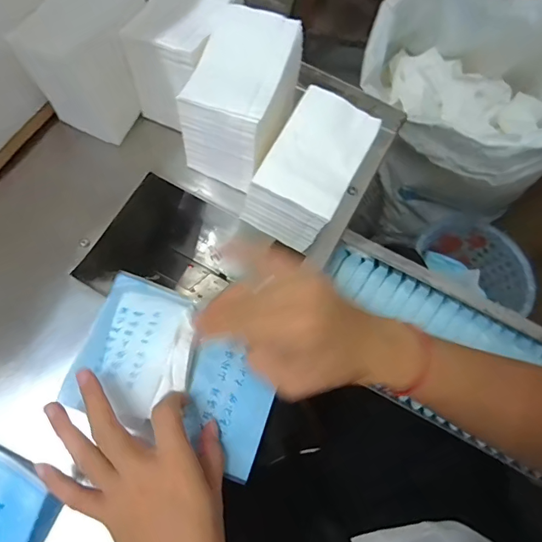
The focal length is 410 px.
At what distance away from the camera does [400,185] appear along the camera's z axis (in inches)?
36.60

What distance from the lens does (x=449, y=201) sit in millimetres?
921

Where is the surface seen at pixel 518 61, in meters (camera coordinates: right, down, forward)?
(0.437, -0.374, 0.790)

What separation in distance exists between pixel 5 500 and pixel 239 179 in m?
0.310

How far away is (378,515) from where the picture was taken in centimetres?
62.5

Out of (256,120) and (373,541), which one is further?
(373,541)

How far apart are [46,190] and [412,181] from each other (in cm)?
73.8

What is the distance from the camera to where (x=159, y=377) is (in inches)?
12.45

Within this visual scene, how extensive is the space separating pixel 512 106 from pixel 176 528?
0.922 meters

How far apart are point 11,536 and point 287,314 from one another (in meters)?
0.241

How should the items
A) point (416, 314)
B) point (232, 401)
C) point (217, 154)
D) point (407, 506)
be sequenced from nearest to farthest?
point (232, 401) → point (217, 154) → point (416, 314) → point (407, 506)

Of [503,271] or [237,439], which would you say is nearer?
[237,439]

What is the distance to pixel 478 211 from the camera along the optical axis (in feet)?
3.058

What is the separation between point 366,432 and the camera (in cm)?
65.9

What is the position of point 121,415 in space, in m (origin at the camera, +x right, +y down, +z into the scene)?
(-0.115, 0.111, 0.307)

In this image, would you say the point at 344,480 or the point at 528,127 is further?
the point at 528,127

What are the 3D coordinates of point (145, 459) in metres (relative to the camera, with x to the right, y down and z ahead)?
(-0.082, 0.122, 0.259)

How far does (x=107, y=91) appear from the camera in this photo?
37.5 centimetres

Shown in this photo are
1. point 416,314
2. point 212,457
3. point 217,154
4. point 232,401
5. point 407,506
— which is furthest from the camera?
point 407,506

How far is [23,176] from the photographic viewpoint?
365 mm

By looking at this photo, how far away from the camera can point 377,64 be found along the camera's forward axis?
2.457ft

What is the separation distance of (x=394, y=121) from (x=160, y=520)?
41.0 centimetres

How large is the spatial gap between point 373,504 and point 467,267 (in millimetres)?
653
